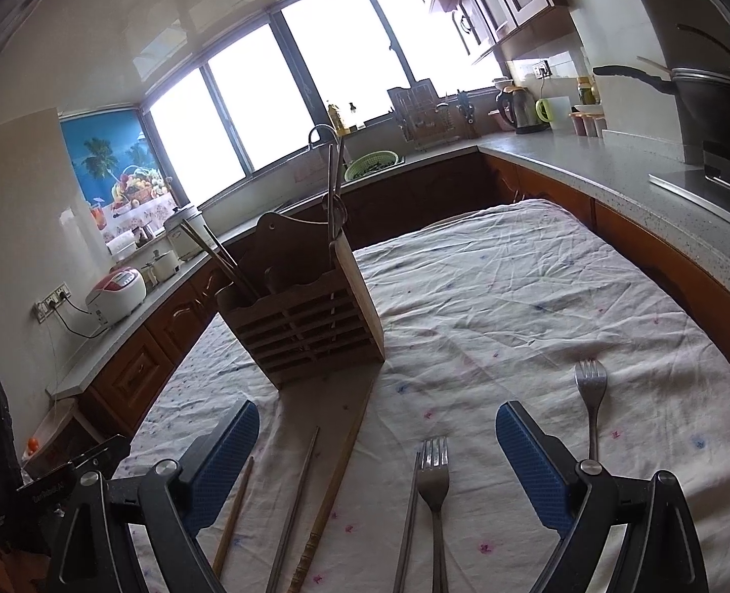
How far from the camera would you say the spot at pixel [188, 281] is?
roughly 1329 mm
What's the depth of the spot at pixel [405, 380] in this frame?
roughly 294 mm
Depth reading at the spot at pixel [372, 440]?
roughly 248 mm
